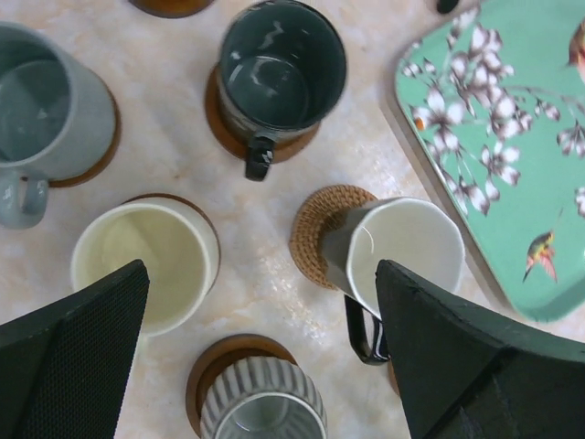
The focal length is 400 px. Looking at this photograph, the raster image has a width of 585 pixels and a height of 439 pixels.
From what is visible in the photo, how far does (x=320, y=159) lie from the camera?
37.6 cm

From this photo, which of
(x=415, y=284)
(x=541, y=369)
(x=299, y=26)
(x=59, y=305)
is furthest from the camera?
(x=299, y=26)

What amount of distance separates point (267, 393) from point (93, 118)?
0.237 metres

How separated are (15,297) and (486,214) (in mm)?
447

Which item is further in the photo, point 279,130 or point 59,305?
point 279,130

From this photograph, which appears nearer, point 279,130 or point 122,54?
point 279,130

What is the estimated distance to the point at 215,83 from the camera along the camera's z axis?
350mm

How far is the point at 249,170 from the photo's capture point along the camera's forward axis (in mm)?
280

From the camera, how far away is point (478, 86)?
40.4cm

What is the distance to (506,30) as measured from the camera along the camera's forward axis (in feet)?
1.341

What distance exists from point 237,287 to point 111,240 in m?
0.120

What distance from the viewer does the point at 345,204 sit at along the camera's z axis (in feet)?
1.235

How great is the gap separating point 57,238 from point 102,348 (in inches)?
10.78

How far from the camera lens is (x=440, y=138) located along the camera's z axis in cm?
39.6

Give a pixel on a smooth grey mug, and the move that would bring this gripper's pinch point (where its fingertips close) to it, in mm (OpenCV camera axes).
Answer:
(5, 101), offset (-223, -116, 153)

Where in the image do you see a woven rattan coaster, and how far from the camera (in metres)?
(319, 230), 0.371 metres

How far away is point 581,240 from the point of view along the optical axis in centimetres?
43.2

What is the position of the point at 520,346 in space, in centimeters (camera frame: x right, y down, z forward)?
(4.2, 2.3, 7.5)

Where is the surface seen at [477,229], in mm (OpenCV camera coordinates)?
(183, 10, 408)
